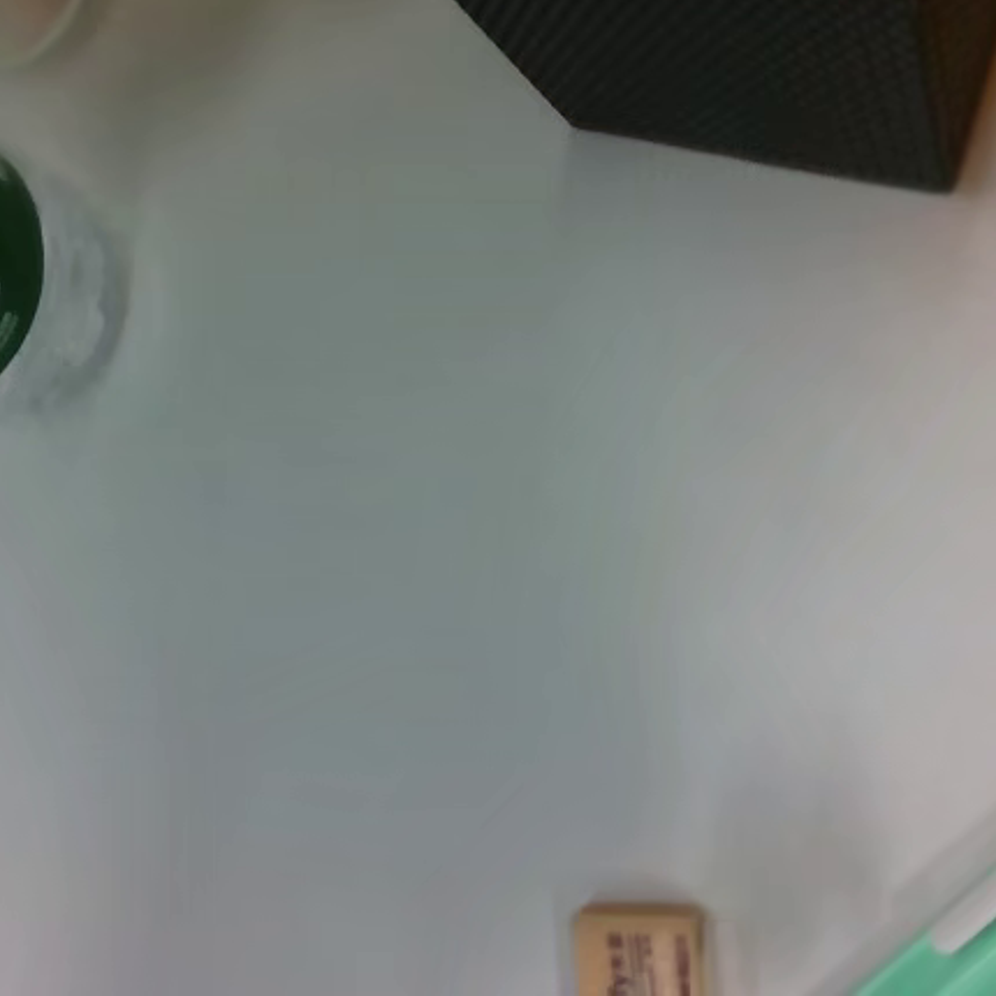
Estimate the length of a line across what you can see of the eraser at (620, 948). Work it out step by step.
Physical size ~ 2.2 cm
Opposite edges: (570, 948), (705, 948)
Size in pixels = 705 - 570 = 135 px
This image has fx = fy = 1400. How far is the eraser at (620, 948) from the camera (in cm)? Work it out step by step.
Distance = focal length * physical size / size in pixels = 1400 * 2.2 / 135 = 22.8 cm
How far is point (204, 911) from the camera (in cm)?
27.9
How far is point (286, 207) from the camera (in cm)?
28.9
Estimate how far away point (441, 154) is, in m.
0.28
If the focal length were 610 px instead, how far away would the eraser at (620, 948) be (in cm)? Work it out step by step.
Distance = focal length * physical size / size in pixels = 610 * 2.2 / 135 = 9.9 cm
